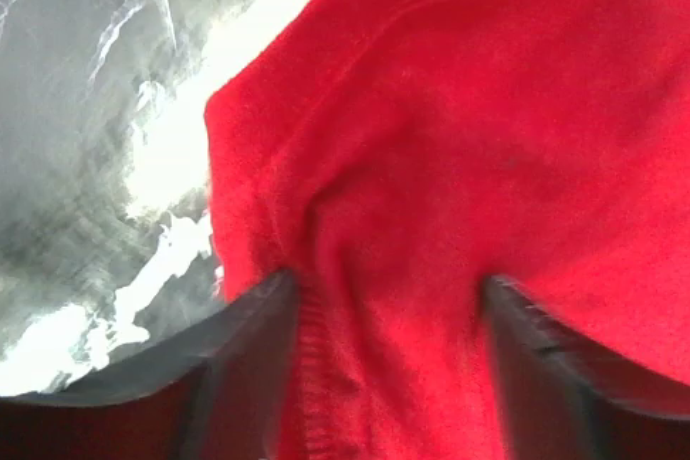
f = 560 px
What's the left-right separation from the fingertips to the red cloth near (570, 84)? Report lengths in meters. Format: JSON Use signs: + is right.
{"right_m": 0.041}
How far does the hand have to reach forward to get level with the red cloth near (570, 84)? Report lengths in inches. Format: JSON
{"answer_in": 0.9}
